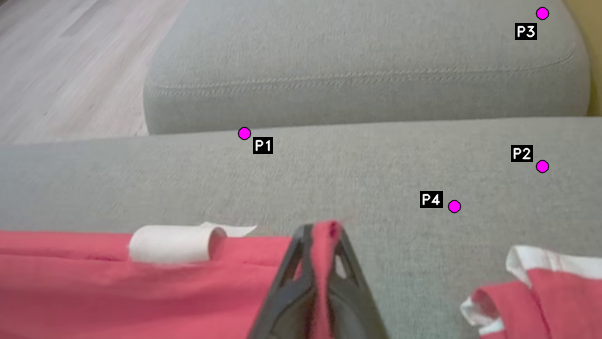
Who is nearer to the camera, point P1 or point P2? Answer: Point P2 is nearer.
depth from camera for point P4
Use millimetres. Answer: It's roughly 211 millimeters from the lens.
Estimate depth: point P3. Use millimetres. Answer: Somewhere near 394 millimeters.
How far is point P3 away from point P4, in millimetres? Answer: 323 millimeters or so.
